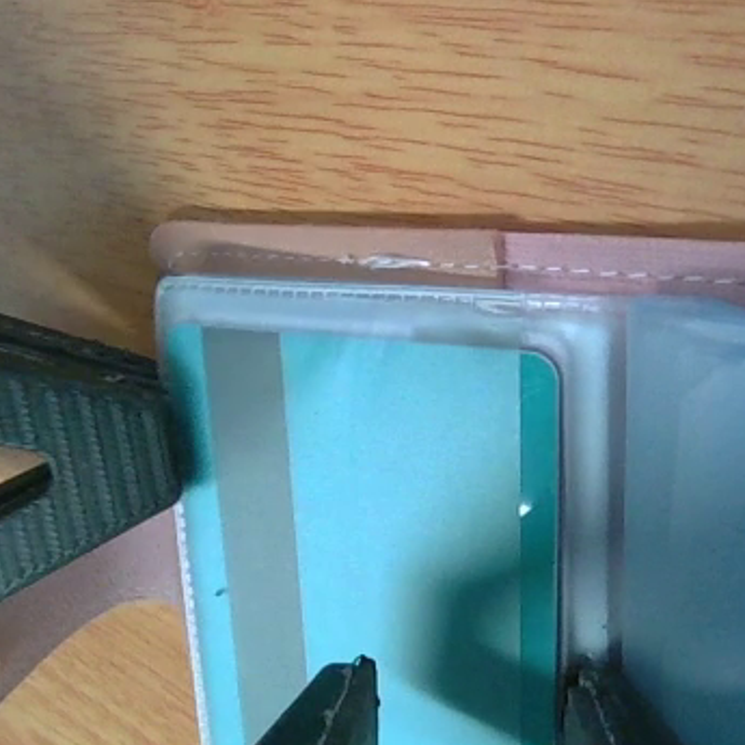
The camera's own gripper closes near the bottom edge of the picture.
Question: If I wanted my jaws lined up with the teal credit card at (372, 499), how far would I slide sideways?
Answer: Roughly 1.2 centimetres left for the teal credit card.

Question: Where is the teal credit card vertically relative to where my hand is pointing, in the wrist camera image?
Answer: Offset is 1.9 centimetres up.

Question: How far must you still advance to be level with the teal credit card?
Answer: About 1.4 centimetres along the axis.

